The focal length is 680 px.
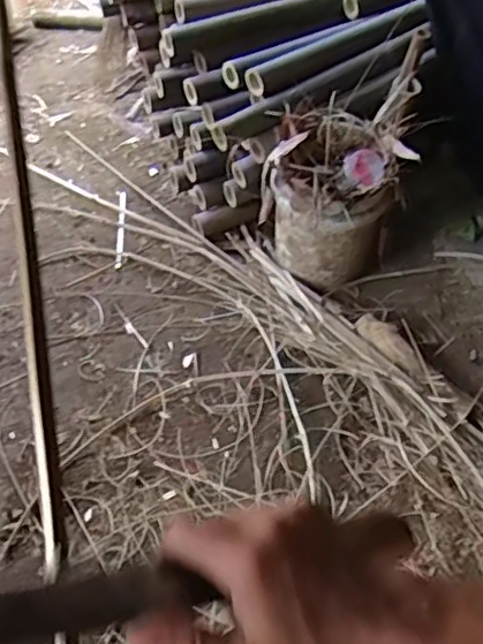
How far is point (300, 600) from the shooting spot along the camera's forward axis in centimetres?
33.1

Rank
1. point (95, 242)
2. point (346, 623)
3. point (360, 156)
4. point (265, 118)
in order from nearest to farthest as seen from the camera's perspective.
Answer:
point (346, 623) → point (360, 156) → point (265, 118) → point (95, 242)

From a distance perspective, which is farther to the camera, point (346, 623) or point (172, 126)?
point (172, 126)

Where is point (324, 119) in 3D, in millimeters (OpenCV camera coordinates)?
(204, -499, 1680)

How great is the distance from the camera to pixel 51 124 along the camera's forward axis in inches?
89.92

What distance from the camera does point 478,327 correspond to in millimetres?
1794

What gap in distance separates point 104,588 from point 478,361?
1.576m

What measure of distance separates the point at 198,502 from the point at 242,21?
48.63 inches

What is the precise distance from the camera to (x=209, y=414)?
1.641m

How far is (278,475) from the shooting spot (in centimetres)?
155.1

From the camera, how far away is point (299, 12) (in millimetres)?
1794

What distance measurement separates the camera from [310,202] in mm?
1573

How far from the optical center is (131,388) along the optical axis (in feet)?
5.570

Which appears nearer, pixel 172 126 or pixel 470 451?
pixel 470 451

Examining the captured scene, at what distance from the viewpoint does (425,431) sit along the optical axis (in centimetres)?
157.1

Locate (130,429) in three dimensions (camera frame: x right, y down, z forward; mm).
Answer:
(-266, 258, 1629)

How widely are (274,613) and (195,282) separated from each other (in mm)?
1582

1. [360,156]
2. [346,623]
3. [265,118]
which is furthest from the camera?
[265,118]

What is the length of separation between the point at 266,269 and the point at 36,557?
3.100 ft

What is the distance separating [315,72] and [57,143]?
0.947 m

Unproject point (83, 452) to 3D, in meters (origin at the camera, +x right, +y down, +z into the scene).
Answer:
(-0.369, 0.304, 1.584)

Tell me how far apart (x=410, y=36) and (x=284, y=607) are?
64.95 inches

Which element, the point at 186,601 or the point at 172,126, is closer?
the point at 186,601
